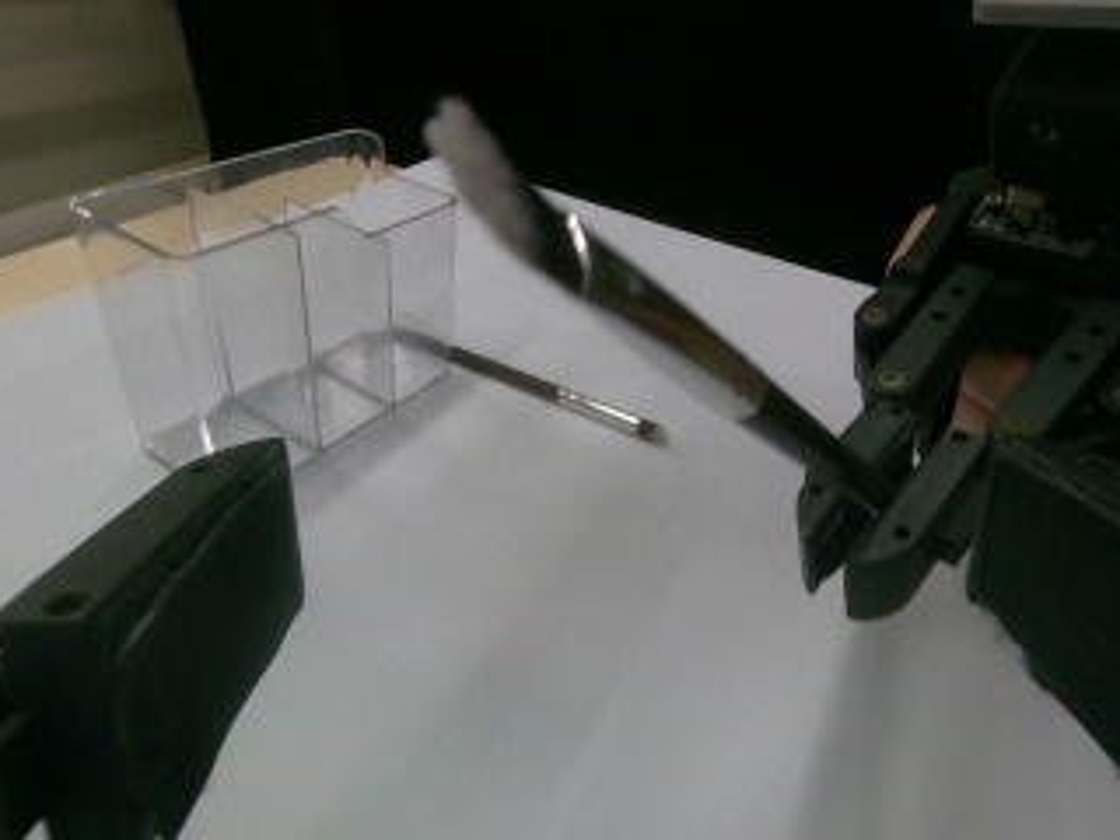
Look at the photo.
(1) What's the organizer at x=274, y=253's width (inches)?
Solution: 5.2
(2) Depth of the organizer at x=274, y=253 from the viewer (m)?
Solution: 0.243
